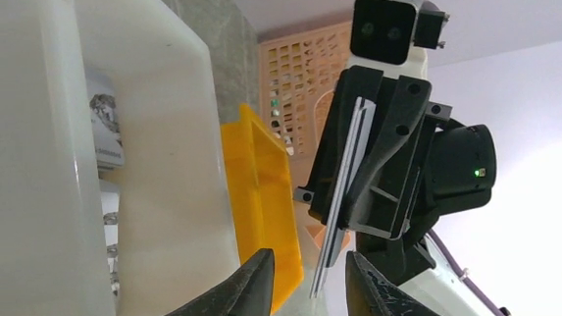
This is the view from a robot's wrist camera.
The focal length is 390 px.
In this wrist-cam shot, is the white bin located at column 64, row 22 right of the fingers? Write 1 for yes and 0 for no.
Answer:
0
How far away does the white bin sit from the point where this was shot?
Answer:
4.7 inches
